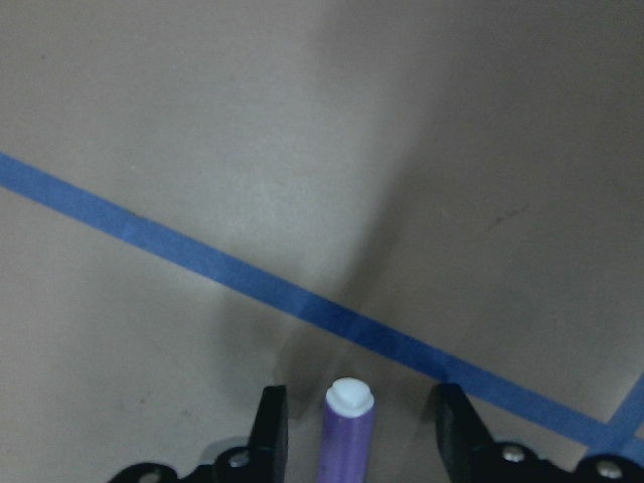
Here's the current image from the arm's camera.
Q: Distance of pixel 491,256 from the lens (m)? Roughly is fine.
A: 0.14 metres
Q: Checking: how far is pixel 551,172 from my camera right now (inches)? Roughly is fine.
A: 5 inches
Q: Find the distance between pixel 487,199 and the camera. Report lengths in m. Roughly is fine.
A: 0.14 metres
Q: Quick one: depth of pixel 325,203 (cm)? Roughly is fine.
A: 14 centimetres
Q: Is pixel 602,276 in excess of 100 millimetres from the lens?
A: Yes
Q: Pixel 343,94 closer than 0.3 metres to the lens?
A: Yes
